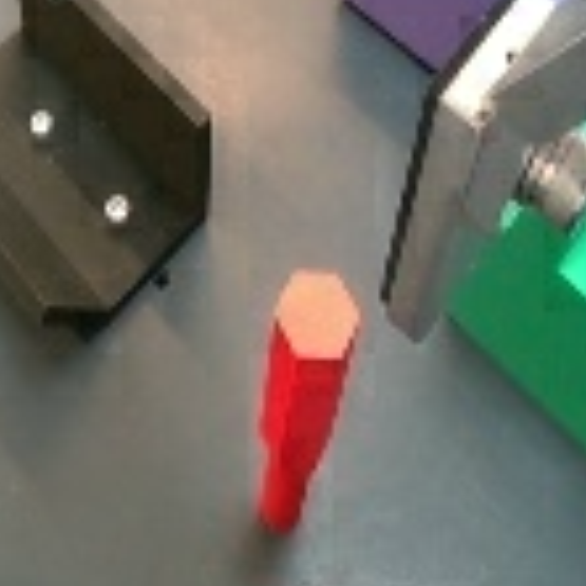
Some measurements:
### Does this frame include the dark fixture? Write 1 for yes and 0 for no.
1

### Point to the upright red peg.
<298, 398>

